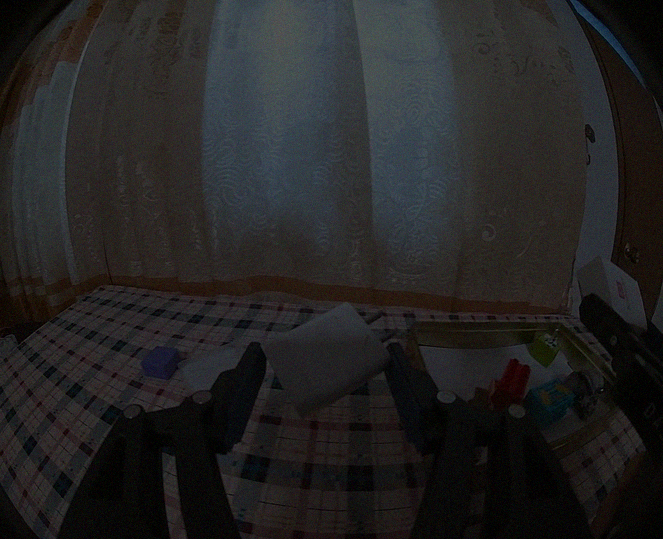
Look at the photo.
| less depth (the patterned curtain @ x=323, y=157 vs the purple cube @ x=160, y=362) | The purple cube. |
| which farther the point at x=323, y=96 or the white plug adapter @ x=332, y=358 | The point at x=323, y=96. |
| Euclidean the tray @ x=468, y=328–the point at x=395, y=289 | 15.4 centimetres. |
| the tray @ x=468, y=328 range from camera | 28.9 centimetres. |
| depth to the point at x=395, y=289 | 42.1 centimetres. |
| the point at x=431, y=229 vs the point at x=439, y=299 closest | The point at x=431, y=229. |
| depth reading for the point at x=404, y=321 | 38.7 centimetres. |
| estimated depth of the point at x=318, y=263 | 41.3 centimetres. |
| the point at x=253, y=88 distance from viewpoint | 31.4 centimetres. |
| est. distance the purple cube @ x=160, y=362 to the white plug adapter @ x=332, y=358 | 23.2 centimetres. |
